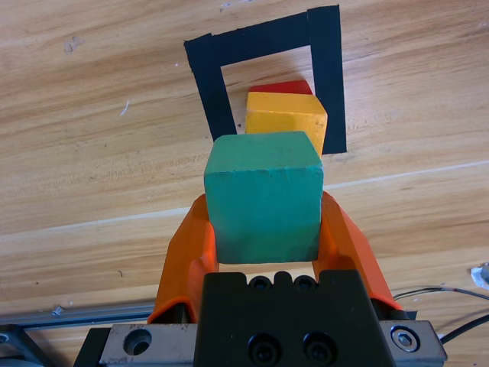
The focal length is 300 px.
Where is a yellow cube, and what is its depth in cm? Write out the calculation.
Location: (272, 112)
Edge pixels: (246, 113), (325, 127)
Size in the image = √((325 - 246)² + (127 - 113)²) = 80 px
Real size ≈ 3.9 cm
Distance = focal length × real size / size in the image = 300 × 3.9 / 80 = 14.6 cm
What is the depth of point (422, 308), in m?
0.321
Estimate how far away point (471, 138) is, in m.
0.224
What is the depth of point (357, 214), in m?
0.265
